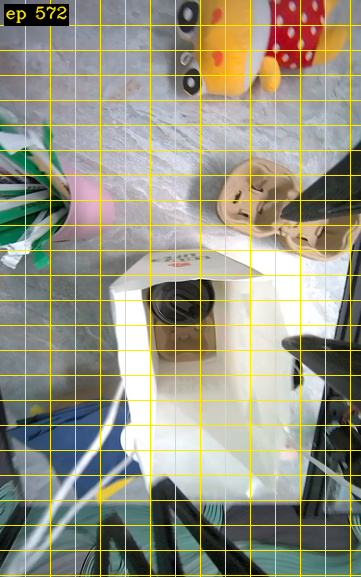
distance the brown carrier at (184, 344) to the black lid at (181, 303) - 162 millimeters
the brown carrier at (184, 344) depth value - 399 millimeters
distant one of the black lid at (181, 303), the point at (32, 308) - the point at (32, 308)
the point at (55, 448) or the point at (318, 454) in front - the point at (55, 448)
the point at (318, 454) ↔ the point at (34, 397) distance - 670 millimeters
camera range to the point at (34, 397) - 473 millimeters
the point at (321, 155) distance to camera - 359 millimeters
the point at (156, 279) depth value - 159 millimeters
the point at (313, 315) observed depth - 430 millimeters
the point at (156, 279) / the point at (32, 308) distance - 379 millimeters
